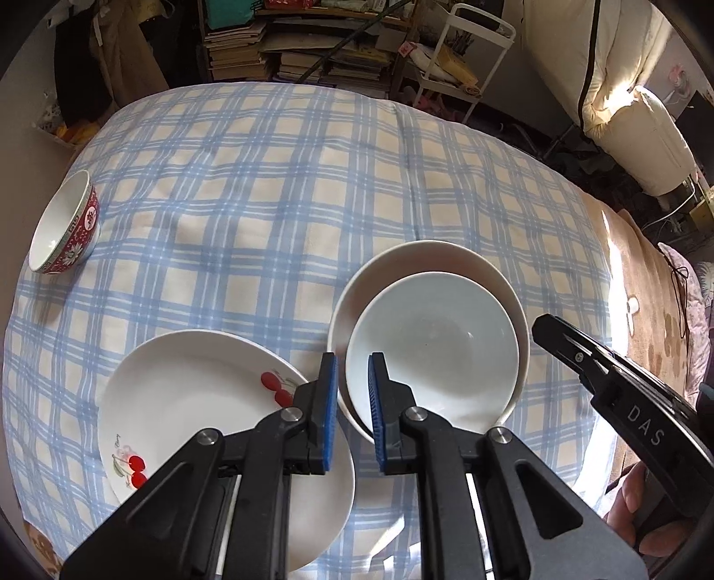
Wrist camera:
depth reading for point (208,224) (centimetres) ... 20
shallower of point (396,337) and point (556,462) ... point (396,337)
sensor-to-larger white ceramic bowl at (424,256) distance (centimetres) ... 16
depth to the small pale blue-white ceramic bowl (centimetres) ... 16
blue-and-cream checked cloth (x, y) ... (267,200)
